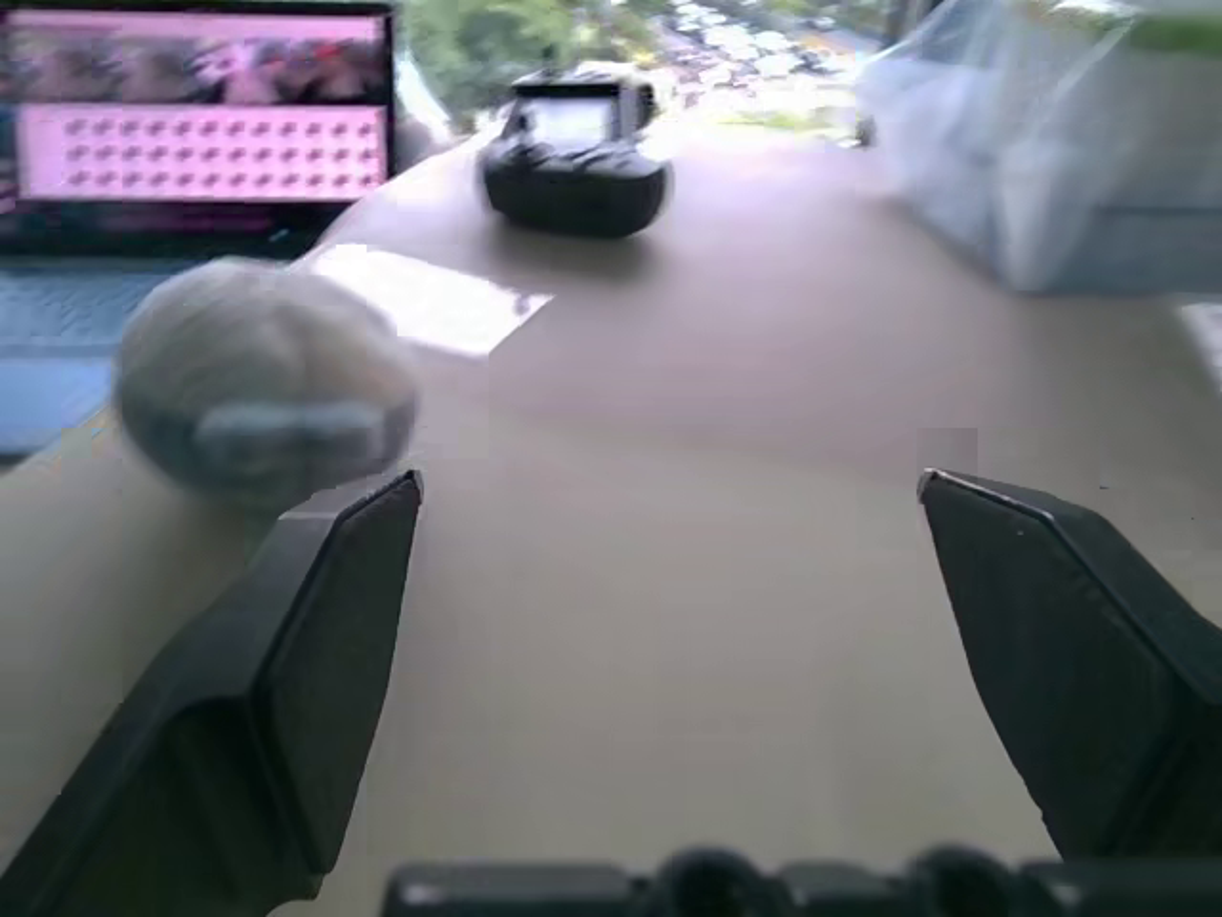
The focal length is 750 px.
1. Okay, the small pale blue-grey plush ball at (258,377) versus the black handheld controller at (575,163): which one's closer to the camera?
[1] the black handheld controller
[2] the small pale blue-grey plush ball
[2] the small pale blue-grey plush ball
2. How wide is the small pale blue-grey plush ball at (258,377) from the gripper's point of view?
[1] 7.3 in
[2] 1.7 in
[3] 0.8 in
[4] 3.6 in
[4] 3.6 in
3. Between the black handheld controller at (575,163) and the small pale blue-grey plush ball at (258,377), what's the distance?
[1] 3.9 in
[2] 1.8 in
[3] 8.4 in
[4] 0.9 in
[3] 8.4 in
